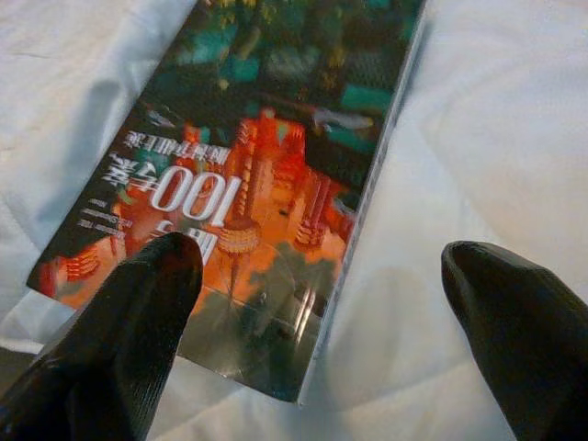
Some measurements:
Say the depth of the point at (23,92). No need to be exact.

0.28 metres.

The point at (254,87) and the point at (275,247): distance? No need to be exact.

0.08 metres.

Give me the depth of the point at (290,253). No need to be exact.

0.14 metres.

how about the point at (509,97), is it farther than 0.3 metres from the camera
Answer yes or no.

No.

